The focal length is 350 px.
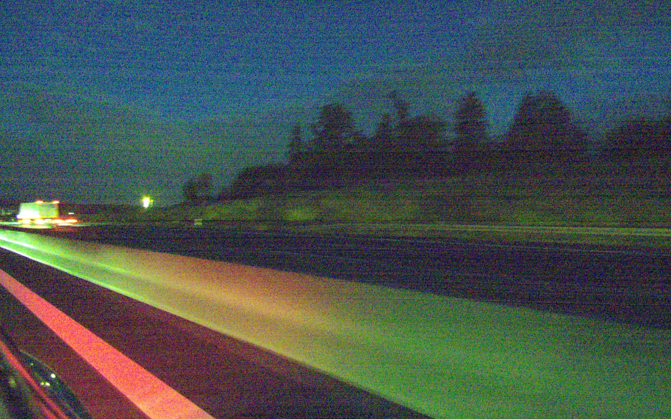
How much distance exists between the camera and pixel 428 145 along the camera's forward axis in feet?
164

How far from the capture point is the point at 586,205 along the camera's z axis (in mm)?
21106

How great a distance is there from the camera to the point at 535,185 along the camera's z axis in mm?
24750

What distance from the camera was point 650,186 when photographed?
66.5ft

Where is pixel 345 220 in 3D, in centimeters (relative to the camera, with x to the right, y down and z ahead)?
(134, 104, 3163)

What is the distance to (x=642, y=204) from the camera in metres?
19.4

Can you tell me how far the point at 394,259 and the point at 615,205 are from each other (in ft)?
55.1

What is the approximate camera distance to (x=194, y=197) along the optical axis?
70.6 meters

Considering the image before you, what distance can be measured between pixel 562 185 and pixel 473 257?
52.9ft

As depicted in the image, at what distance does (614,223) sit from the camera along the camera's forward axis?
1907 cm

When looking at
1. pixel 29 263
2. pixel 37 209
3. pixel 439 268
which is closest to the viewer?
pixel 439 268

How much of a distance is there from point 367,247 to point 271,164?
59.1 metres

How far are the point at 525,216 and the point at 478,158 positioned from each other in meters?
22.7

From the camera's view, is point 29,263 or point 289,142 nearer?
point 29,263

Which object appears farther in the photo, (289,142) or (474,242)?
(289,142)

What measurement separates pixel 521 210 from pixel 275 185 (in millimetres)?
43978

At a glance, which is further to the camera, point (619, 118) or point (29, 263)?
point (619, 118)

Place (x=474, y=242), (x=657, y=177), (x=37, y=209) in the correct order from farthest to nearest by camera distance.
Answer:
(x=37, y=209) → (x=657, y=177) → (x=474, y=242)

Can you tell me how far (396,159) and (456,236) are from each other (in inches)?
1541

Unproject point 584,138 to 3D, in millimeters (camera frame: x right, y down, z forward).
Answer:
(33258, -8917, 45552)

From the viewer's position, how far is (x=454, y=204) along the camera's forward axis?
2697 cm

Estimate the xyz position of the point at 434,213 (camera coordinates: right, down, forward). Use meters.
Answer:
(8.06, 0.43, 26.91)

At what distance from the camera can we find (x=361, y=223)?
29.6m
